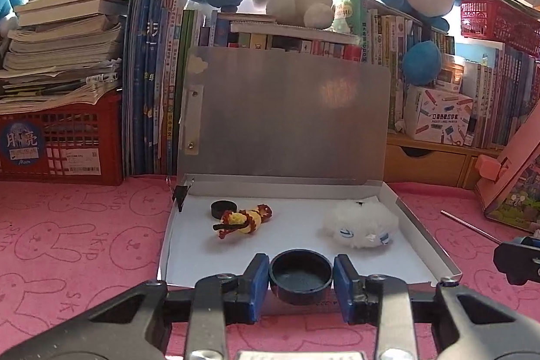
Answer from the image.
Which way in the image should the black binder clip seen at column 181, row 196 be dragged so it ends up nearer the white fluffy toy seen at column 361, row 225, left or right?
Right.

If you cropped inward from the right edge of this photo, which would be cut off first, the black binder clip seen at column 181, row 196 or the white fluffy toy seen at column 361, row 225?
The white fluffy toy.

